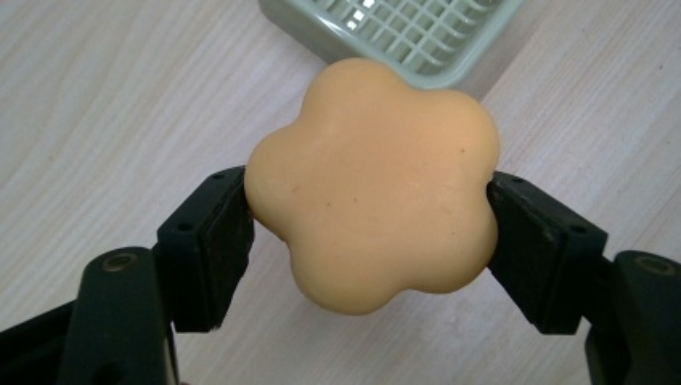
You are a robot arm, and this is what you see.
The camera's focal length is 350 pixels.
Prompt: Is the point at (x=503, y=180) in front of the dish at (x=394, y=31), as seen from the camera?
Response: yes

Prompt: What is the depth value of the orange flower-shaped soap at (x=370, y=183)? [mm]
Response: roughly 81 millimetres

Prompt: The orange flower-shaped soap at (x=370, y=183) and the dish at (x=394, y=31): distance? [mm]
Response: roughly 121 millimetres

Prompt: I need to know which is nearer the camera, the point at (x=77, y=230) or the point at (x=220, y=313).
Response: the point at (x=220, y=313)

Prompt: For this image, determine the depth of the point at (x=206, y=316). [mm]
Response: roughly 73 millimetres

